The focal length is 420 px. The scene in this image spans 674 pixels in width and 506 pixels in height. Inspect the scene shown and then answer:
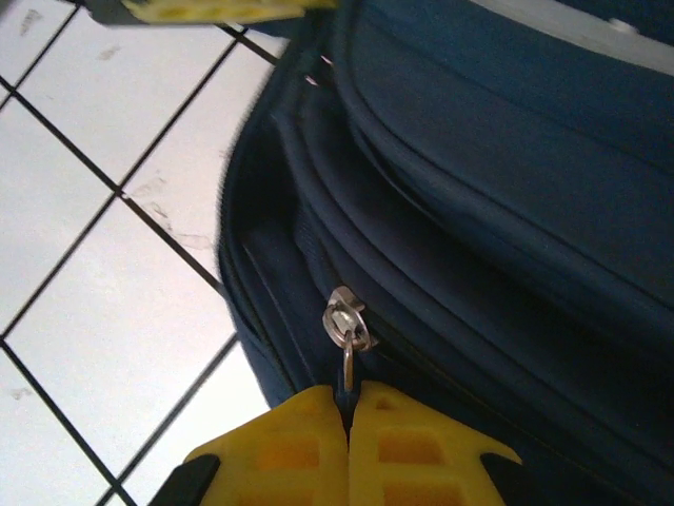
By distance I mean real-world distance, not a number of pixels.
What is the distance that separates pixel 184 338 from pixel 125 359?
0.108 ft

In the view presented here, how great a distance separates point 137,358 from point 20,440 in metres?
0.075

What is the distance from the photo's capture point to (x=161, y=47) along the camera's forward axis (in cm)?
22.0

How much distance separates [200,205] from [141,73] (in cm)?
8.4

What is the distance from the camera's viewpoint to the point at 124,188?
0.212 m

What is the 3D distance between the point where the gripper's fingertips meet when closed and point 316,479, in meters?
0.036

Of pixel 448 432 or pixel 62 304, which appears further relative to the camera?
pixel 62 304

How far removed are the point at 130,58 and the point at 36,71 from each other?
62 mm

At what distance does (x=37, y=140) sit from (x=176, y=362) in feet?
0.495

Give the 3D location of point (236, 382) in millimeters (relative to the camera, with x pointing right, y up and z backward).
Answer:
(-45, -55, -185)

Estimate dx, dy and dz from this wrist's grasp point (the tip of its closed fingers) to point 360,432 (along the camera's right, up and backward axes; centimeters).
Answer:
(0.2, 0.5, 2.4)

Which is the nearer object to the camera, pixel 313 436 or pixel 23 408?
pixel 313 436

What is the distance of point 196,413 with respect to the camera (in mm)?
187

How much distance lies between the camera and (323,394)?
0.085 meters

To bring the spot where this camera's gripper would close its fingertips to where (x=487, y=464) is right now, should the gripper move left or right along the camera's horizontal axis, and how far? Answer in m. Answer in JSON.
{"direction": "right", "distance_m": 0.020}

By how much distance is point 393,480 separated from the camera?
0.058 metres

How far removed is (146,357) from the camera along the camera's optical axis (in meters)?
0.196

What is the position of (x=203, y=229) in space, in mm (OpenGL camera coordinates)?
(-64, 14, -199)

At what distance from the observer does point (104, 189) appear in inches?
8.46

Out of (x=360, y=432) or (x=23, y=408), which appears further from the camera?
(x=23, y=408)

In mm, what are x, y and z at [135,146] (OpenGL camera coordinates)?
(-105, 58, -215)

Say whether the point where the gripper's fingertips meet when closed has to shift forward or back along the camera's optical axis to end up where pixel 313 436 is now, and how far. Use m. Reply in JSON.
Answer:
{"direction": "back", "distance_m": 0.023}

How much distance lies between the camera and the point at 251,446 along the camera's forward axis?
67 millimetres

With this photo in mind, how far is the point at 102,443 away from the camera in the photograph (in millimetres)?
195

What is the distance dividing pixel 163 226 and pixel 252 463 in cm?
16.5
